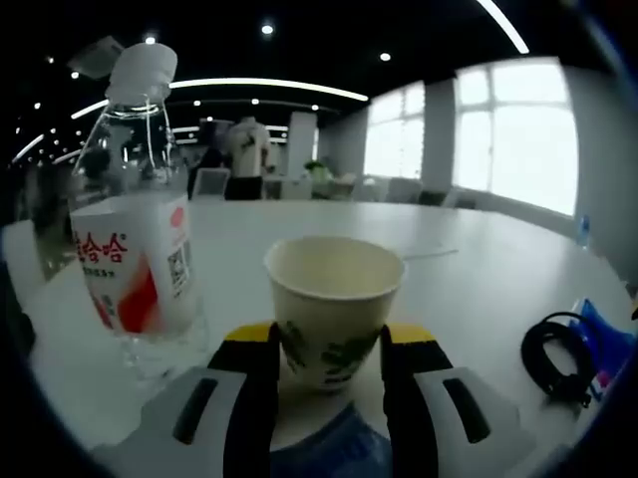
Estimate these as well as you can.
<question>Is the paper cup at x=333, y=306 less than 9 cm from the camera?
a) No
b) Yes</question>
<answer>b</answer>
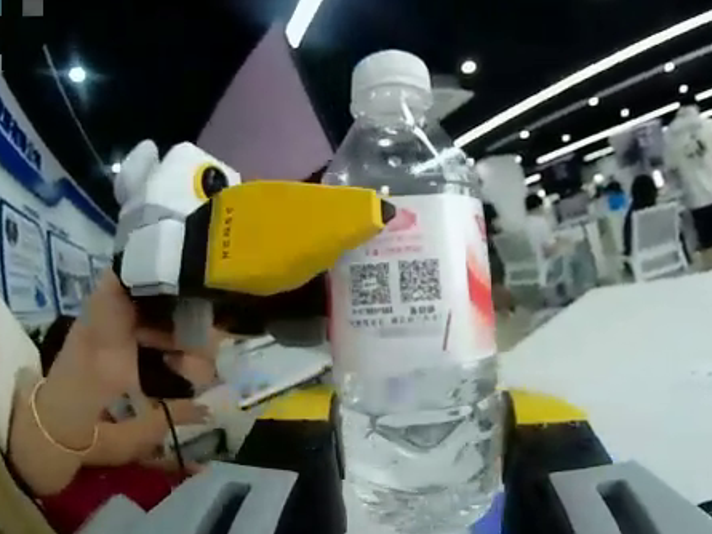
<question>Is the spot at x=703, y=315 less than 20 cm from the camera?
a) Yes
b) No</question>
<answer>b</answer>
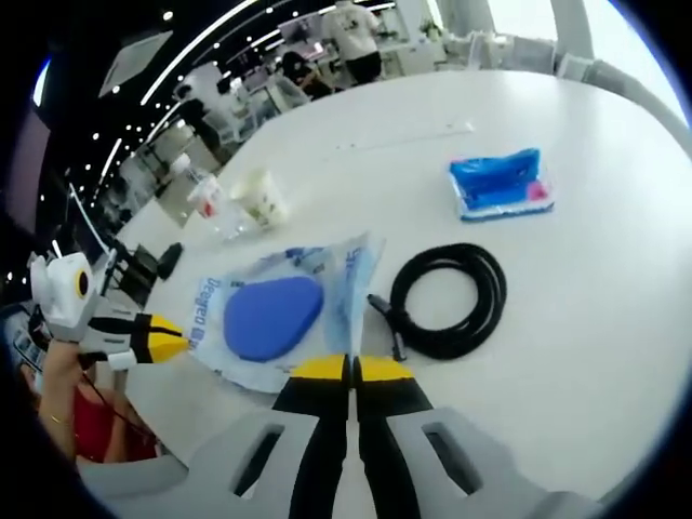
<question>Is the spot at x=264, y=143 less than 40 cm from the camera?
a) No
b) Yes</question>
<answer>a</answer>
